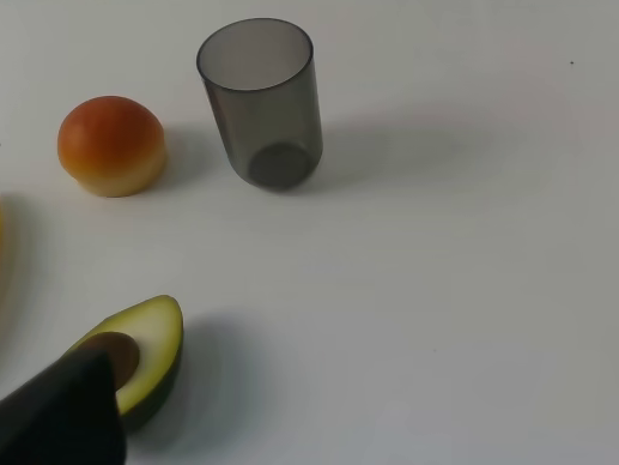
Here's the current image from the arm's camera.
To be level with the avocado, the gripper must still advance 8 inches.
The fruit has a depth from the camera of 18 inches.
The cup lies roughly 12 inches from the fingertips.
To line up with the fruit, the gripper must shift left.
